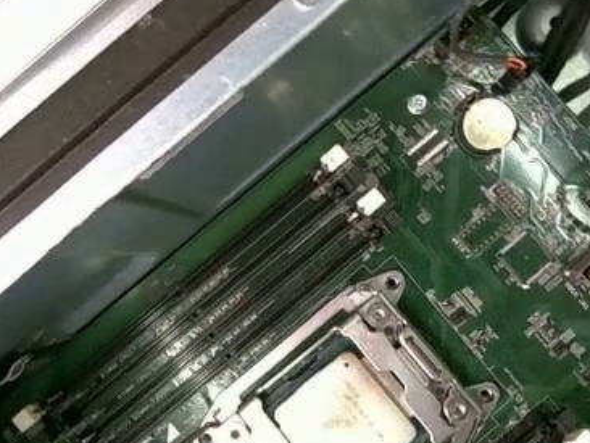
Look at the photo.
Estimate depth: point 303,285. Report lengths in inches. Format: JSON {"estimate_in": 9.5}
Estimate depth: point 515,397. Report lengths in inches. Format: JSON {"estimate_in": 9.5}
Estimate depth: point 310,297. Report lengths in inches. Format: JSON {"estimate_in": 9.6}
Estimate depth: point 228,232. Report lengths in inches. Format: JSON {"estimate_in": 9.7}
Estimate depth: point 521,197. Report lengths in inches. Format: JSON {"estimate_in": 9.6}
